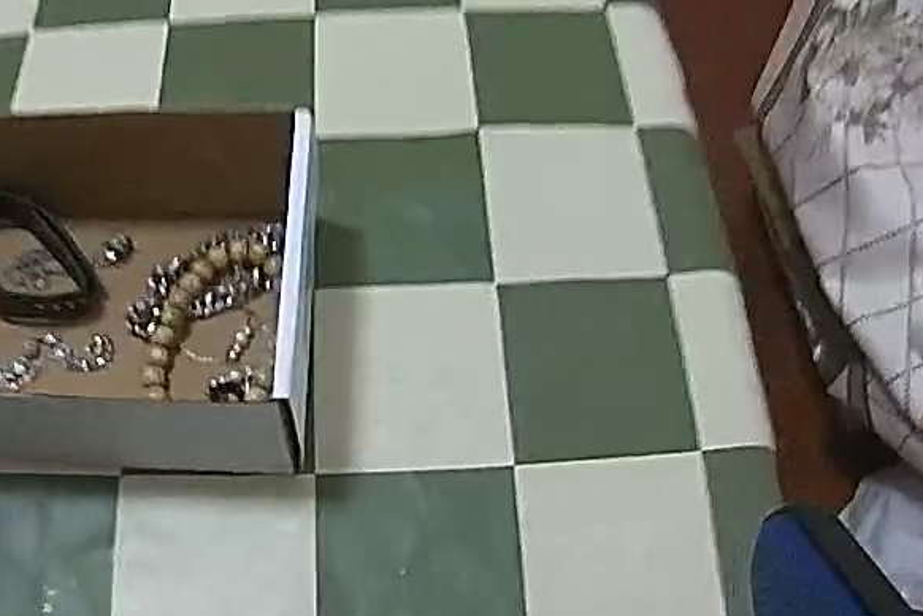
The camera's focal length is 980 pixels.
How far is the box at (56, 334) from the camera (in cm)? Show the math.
True size ≈ 13.9 cm
Opposite edges: (53, 466), (62, 114)
Size in the image = sqrt((62 - 53)^2 + (466 - 114)^2) = 352 px
Depth = focal length * true size / size in the image = 980 * 13.9 / 352 = 38.7 cm
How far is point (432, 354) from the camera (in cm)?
39.2
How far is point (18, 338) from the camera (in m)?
0.400
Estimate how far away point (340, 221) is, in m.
0.428
